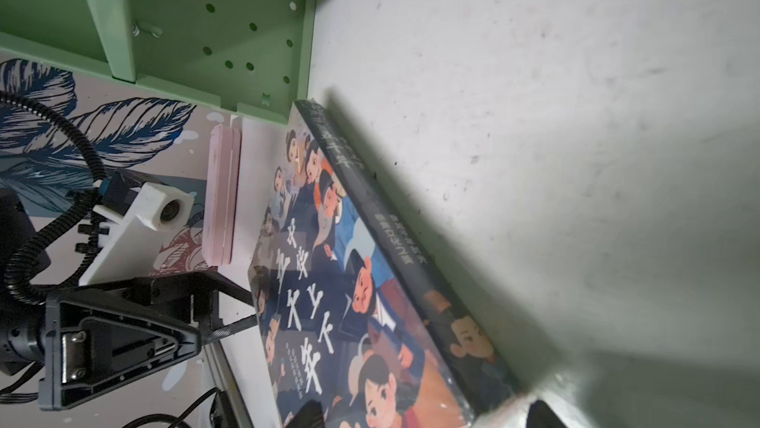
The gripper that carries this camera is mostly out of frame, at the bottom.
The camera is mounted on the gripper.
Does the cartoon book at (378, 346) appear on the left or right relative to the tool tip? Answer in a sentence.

Horizontally, the cartoon book at (378, 346) is offset from the gripper to the left.

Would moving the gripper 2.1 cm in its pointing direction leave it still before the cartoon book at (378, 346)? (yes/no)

Yes

